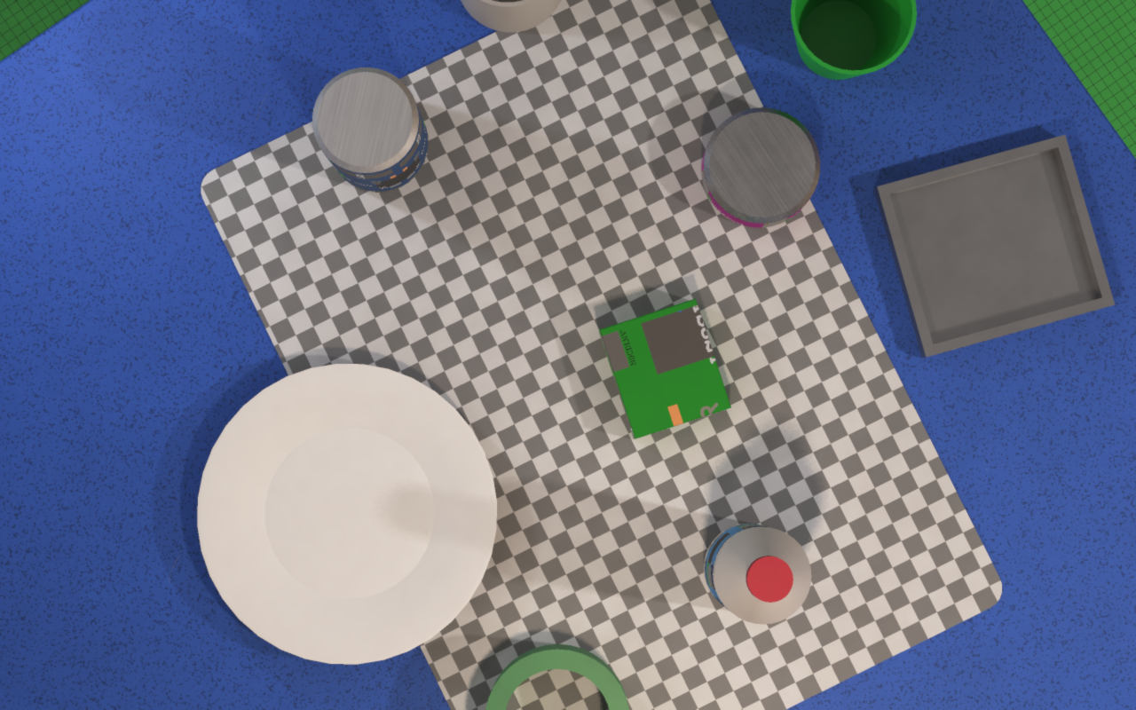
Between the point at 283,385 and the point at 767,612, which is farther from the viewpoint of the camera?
the point at 283,385

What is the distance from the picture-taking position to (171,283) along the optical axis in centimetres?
160.0

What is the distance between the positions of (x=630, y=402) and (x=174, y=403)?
0.34 meters

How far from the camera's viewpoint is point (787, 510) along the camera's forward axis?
1.59m

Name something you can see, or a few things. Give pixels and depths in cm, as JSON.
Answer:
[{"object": "bottle", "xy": [757, 572], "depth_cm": 141.0}, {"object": "box", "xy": [665, 368], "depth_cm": 156.5}]

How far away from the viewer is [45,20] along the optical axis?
247.8 centimetres

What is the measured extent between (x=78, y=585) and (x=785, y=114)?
2.041ft

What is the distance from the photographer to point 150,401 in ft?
5.23

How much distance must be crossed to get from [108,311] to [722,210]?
1.508ft

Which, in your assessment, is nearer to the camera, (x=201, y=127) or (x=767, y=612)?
(x=767, y=612)

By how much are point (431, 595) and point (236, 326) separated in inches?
9.70

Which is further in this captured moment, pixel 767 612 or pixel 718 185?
pixel 718 185

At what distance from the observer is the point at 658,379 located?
1.56 meters

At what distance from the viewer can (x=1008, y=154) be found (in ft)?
5.21

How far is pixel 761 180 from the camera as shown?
61.68 inches

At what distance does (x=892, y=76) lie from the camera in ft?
5.28

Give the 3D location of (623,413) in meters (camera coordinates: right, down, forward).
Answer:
(0.041, 0.043, 1.592)

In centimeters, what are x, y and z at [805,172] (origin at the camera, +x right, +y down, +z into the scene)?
(17.2, -13.2, 156.7)
